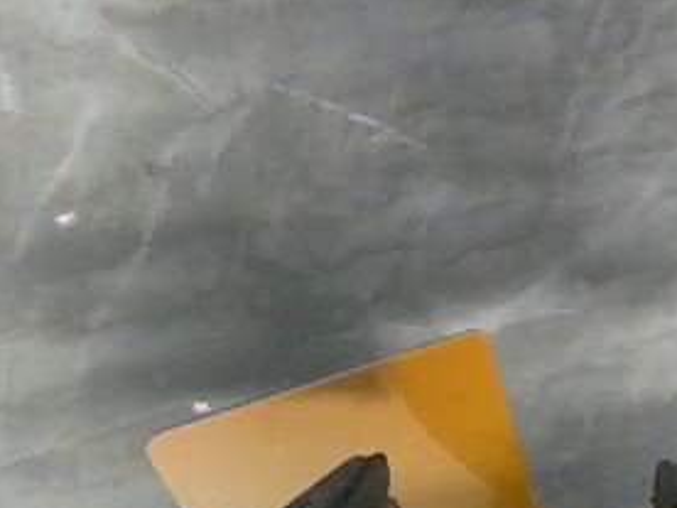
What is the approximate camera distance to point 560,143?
14.5 cm

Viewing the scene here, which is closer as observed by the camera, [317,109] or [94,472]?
[317,109]

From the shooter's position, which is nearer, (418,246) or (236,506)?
(418,246)

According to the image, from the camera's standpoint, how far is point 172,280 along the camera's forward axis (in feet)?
0.492

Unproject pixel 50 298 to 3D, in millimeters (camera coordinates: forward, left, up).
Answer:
(149, 37, -6)

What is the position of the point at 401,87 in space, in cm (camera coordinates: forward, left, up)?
(13.8, -0.9, 2.1)

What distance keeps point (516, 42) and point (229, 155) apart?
0.039 metres

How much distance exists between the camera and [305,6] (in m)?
0.131

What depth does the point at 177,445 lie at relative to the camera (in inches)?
6.54

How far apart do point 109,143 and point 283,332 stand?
3.7cm

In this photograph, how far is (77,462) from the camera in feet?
0.543

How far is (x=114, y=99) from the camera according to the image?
0.442 feet

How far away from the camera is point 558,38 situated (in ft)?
0.448

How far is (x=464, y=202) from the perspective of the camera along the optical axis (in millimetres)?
149

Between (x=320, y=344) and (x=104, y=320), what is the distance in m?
0.030

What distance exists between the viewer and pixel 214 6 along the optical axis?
130 mm

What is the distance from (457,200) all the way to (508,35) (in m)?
0.024

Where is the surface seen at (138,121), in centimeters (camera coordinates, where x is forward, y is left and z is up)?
(13.7, 2.3, 1.6)

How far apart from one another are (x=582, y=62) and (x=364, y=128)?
3.0 cm
